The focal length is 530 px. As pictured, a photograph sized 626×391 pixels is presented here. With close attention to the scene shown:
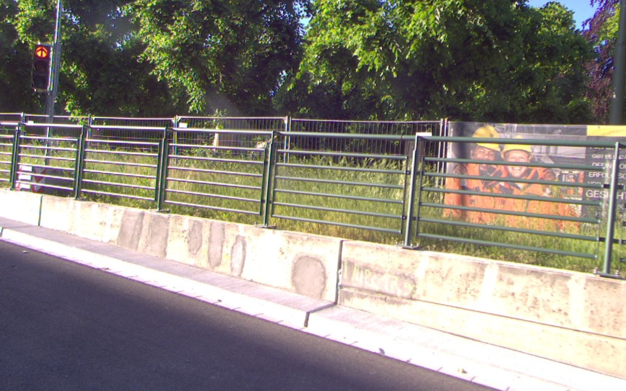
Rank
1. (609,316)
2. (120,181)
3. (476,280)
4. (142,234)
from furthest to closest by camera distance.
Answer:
(120,181), (142,234), (476,280), (609,316)

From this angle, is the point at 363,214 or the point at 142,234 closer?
the point at 363,214

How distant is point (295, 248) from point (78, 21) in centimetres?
1855

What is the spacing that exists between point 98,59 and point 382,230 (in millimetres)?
16642

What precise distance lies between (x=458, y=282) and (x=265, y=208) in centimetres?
288

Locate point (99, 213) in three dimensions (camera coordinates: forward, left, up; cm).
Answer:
(848, 330, -27)

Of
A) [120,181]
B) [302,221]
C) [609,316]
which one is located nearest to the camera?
[609,316]

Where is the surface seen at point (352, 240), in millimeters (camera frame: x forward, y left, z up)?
(6320, -475, -527)

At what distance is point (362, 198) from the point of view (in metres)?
7.07

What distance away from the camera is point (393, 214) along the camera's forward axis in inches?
278

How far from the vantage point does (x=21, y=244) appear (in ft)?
27.8

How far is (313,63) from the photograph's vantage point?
45.8 ft

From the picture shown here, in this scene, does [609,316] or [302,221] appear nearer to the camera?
[609,316]

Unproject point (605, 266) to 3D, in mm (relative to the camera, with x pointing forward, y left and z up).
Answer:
(5465, -3132, -728)

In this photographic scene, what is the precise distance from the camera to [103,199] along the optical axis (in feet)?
32.2

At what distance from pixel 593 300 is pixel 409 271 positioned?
179cm

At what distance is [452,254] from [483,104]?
13768mm

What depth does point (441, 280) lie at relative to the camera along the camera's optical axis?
543cm

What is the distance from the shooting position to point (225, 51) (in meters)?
17.6

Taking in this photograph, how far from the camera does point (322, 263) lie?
20.4 ft

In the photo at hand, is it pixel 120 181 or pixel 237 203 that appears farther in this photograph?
pixel 120 181

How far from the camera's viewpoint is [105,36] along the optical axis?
1949cm

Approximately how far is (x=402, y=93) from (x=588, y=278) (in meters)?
10.6
